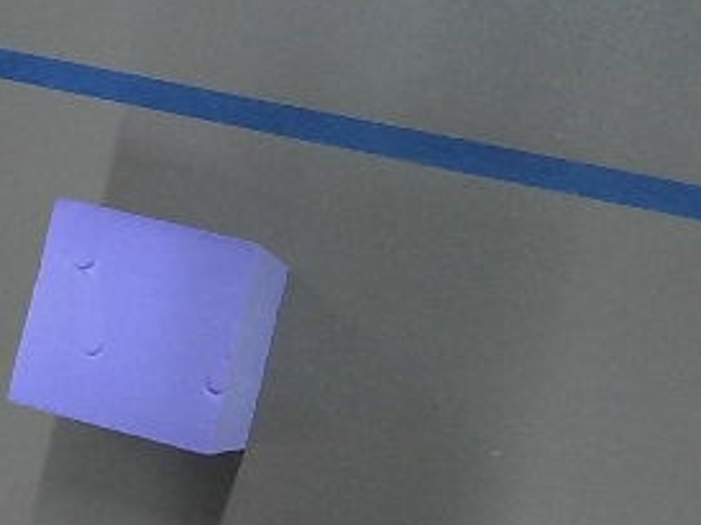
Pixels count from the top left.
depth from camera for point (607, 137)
38.2 centimetres
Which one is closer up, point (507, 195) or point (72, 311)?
point (72, 311)
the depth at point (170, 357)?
32.3 centimetres
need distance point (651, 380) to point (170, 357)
14.9 centimetres
